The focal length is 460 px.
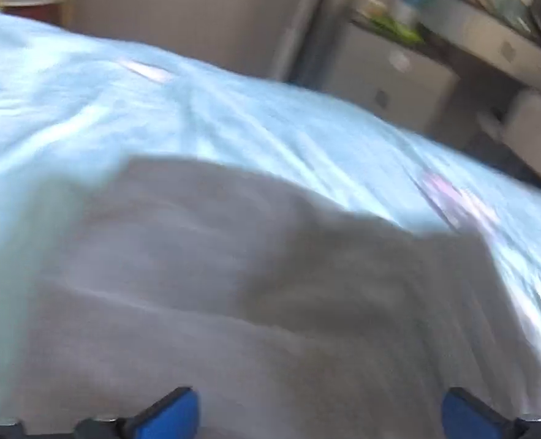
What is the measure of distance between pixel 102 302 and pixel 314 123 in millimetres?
434

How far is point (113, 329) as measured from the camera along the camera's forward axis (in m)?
0.19

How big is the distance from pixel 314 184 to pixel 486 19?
1247 millimetres

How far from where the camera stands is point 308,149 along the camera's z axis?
513 mm

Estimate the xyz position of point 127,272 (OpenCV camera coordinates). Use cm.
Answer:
(-6.9, 2.4, 21.5)

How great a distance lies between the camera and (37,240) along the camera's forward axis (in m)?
0.29

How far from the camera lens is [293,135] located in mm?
533

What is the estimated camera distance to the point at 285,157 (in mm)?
468

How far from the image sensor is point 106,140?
40.7 cm

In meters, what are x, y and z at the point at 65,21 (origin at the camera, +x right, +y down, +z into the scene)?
(-0.865, -0.852, 1.681)

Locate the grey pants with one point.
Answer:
(254, 307)

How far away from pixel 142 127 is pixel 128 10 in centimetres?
157.3

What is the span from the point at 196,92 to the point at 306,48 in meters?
1.17

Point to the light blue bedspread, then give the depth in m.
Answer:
(9,81), 0.457 m

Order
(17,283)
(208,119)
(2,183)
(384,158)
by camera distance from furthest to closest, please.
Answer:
(384,158) > (208,119) > (2,183) > (17,283)

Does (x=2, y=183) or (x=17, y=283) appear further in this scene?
(x=2, y=183)

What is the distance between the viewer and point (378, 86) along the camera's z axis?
1459mm

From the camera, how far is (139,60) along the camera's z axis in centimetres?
56.9

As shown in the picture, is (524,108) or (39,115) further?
(524,108)
